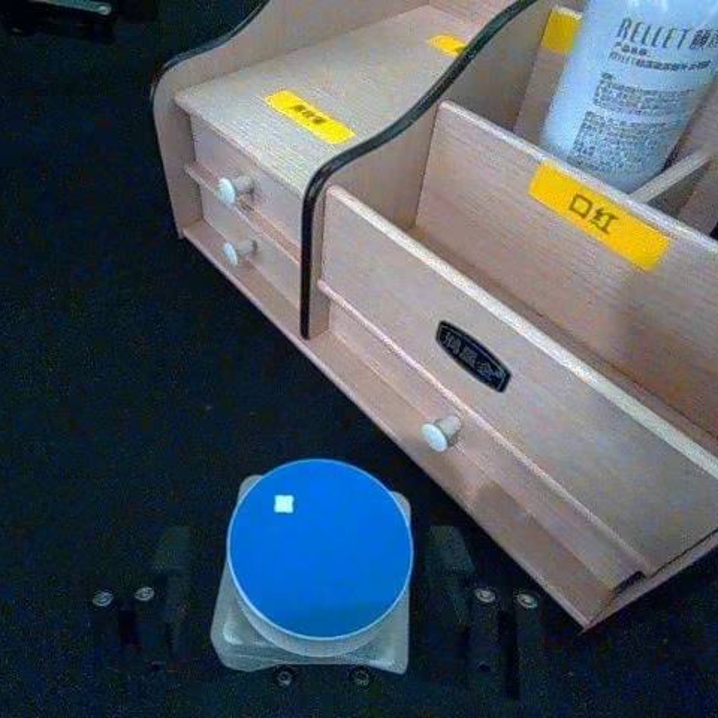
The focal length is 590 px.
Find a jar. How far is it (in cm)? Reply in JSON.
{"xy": [319, 551], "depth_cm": 16.9}
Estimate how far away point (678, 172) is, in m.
0.206
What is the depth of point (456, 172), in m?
0.236
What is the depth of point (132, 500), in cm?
23.9
